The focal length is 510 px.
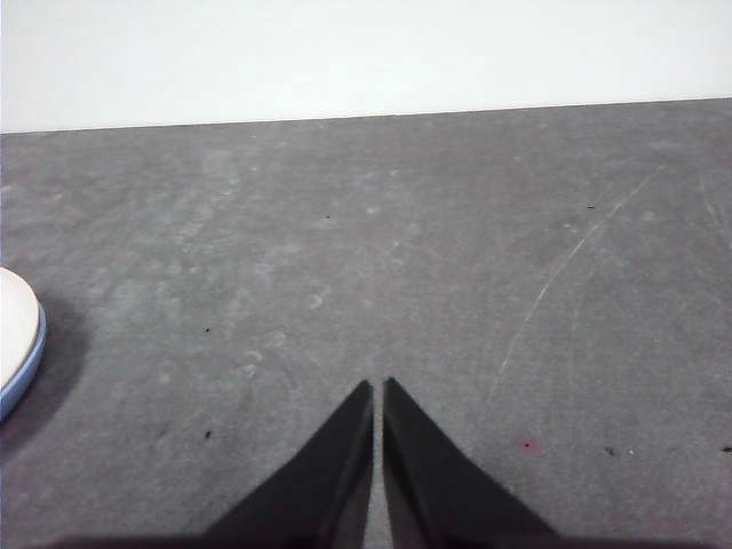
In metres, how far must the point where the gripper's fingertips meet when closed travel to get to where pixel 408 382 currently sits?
0.167

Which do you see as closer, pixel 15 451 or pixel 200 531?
pixel 200 531

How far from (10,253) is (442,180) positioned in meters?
0.391

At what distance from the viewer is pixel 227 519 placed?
70mm

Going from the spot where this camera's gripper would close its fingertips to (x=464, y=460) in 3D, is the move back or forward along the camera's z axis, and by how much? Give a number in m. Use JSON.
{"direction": "back", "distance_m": 0.039}

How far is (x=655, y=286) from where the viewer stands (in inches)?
13.61

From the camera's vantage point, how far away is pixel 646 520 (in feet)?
0.702

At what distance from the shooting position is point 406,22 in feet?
2.084

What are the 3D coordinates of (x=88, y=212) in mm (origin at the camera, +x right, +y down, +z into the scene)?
(-277, -59, 502)

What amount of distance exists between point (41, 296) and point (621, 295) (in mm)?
410

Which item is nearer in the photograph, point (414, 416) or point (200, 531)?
point (414, 416)

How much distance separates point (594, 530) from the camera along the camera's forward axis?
0.696ft

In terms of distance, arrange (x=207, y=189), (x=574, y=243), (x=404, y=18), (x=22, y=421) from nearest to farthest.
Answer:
1. (x=22, y=421)
2. (x=574, y=243)
3. (x=207, y=189)
4. (x=404, y=18)

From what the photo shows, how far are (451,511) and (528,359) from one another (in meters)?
0.238

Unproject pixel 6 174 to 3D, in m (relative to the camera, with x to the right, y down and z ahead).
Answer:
(-0.430, -0.115, 0.602)

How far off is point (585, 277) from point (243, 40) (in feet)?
1.719

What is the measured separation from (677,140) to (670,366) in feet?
1.225

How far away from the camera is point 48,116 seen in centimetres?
72.3

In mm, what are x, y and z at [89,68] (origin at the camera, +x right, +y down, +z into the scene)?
(-377, -271, 684)

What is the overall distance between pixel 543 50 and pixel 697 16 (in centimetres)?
18.0

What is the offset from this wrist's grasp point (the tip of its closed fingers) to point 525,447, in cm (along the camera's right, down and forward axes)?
(7.1, 5.4, 12.4)

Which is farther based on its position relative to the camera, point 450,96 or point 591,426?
point 450,96

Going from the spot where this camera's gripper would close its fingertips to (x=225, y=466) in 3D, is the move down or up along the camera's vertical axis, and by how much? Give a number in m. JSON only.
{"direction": "down", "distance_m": 0.063}

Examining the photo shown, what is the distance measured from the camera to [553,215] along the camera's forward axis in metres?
0.436

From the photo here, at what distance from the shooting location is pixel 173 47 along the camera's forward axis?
2.181ft

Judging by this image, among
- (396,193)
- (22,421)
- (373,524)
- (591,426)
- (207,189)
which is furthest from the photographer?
(207,189)

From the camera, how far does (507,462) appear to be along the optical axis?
24.1 centimetres
